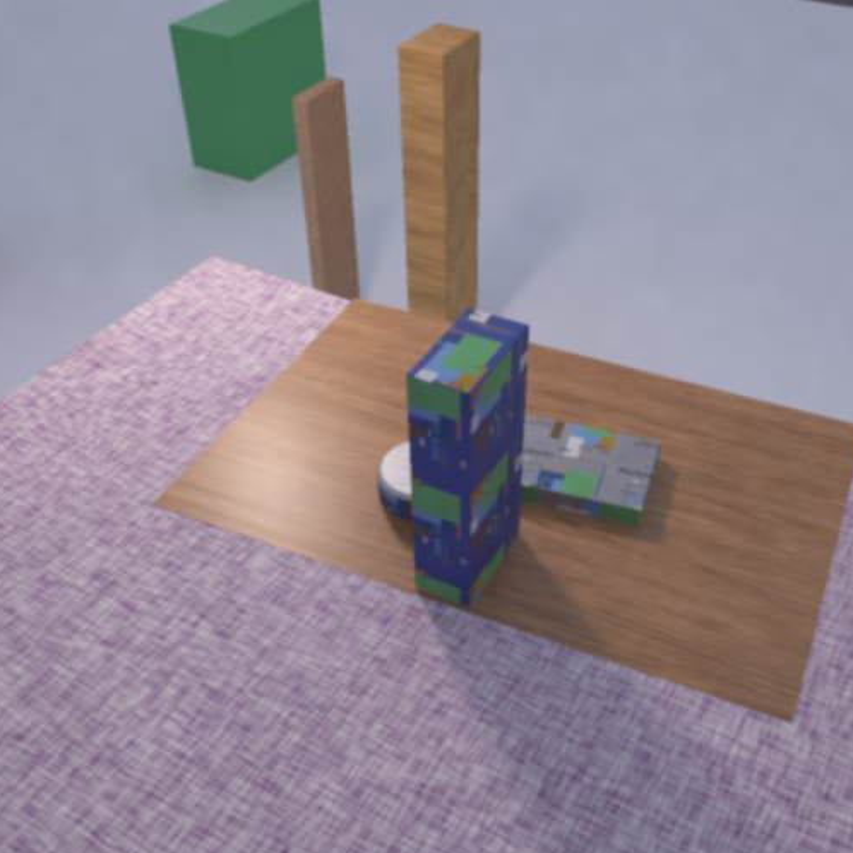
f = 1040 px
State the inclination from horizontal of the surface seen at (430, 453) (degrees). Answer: 90
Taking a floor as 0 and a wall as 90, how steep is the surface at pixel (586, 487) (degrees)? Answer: 0
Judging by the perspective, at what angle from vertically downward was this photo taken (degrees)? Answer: 51
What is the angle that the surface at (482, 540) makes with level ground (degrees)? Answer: 90
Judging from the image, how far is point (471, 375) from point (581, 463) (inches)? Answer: 10.6
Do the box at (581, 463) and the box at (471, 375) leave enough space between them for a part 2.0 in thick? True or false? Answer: false
